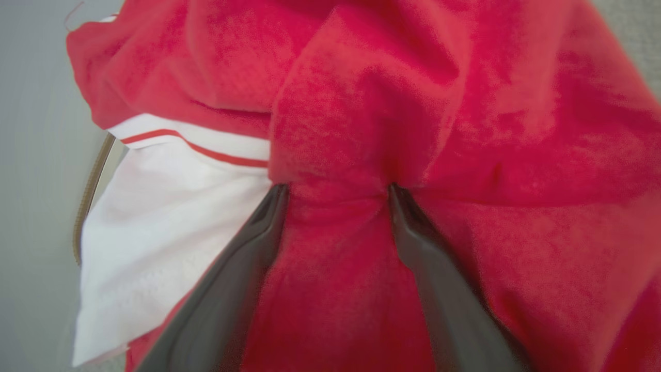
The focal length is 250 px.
### Looking at this photo, what's the depth of the surface at (50, 82)?
0.331 metres

### Give me the depth of the surface at (66, 15).
0.336 metres

### The surface at (66, 15) is how far from the surface at (50, 82)?
0.101 metres

